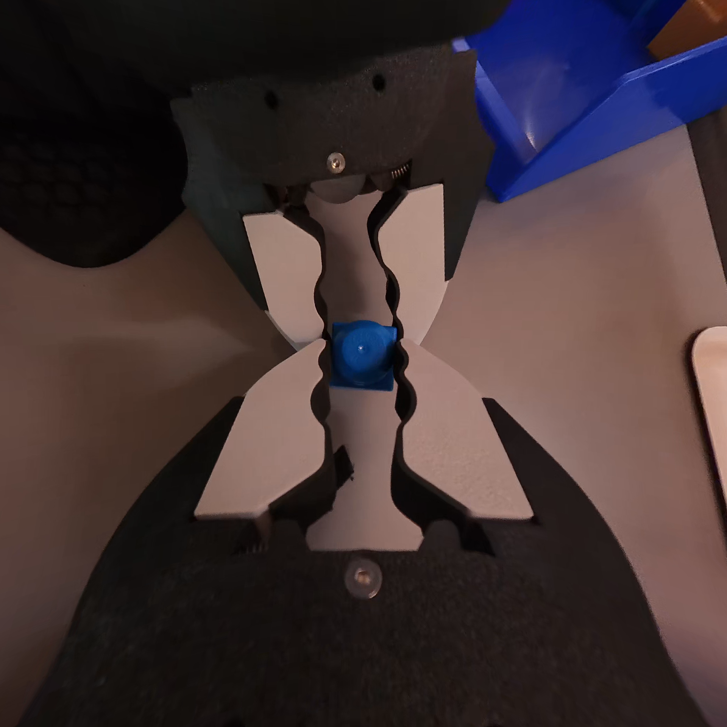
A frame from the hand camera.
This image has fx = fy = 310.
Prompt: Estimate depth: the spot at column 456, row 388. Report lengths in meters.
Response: Depth: 0.097 meters.

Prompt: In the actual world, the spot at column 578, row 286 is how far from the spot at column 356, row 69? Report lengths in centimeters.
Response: It comes to 23.2 centimeters.

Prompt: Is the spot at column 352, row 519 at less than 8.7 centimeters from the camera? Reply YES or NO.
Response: NO

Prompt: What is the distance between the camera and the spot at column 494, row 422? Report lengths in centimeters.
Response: Its depth is about 8.5 centimeters.

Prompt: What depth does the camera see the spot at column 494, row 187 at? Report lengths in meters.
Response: Roughly 0.229 meters.

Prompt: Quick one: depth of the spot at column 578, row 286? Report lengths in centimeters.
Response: Roughly 23.9 centimeters.

